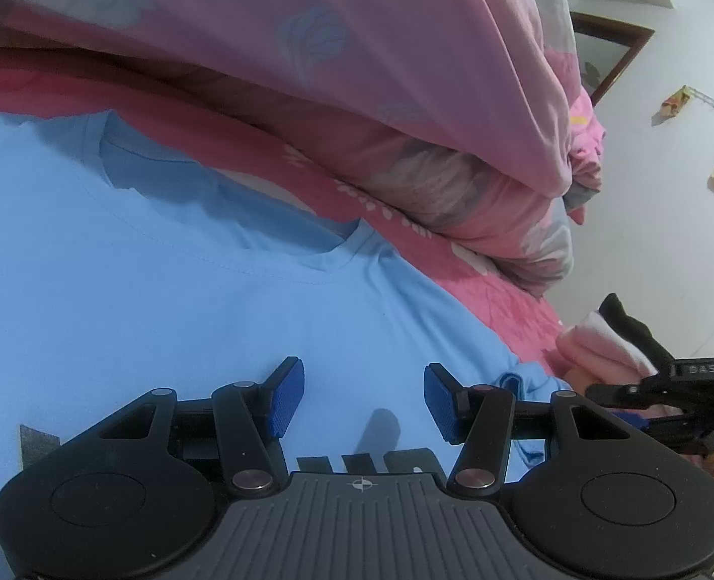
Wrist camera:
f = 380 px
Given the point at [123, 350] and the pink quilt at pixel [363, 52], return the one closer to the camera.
the point at [123, 350]
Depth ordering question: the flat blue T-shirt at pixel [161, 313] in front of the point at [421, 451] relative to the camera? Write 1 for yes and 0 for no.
1
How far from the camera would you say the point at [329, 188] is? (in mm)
around 333 mm
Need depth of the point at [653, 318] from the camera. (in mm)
around 1035 mm
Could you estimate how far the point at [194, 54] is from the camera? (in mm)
around 179 mm
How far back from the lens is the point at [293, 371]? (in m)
around 0.129 m
